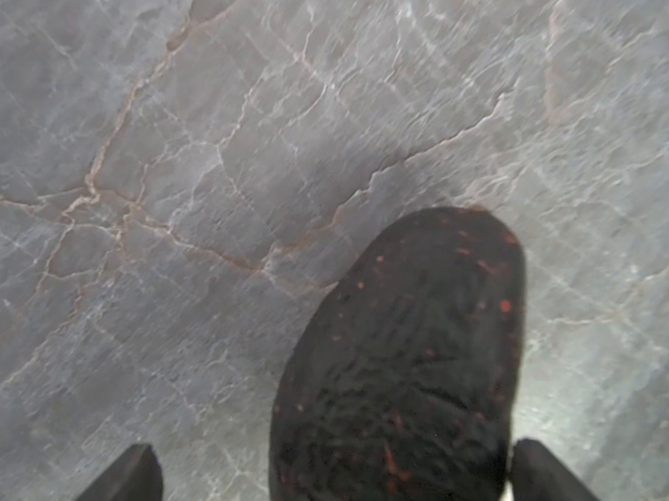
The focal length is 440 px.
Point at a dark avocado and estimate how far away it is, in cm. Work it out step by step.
Pixel: (390, 431)
Endpoints: (278, 389), (510, 417)
Size in the image = sqrt((510 - 278)^2 + (417 - 389)^2) = 234 px
Physical size ≈ 5.1 cm
Distance from the camera = focal length * physical size / size in the image = 440 * 5.1 / 234 = 9.6 cm
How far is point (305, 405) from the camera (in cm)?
9.8
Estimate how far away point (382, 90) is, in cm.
15.2
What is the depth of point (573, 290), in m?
0.143
